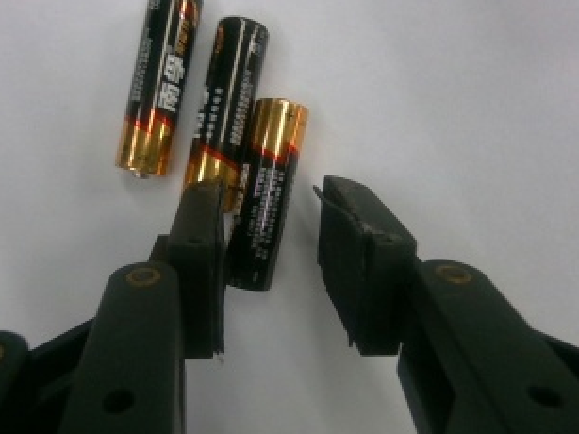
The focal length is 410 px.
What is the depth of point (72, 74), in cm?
11.9
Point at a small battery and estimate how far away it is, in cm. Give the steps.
Location: (278, 125)
Edge pixels: (242, 288), (283, 100)
Span in the image = sqrt((283 - 242)**2 + (288 - 100)**2) = 192 px
Actual span ~ 5.1 cm
Distance from the camera = focal length * actual span / span in the image = 410 * 5.1 / 192 = 10.9 cm
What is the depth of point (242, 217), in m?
0.107
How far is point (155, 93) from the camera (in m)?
0.103
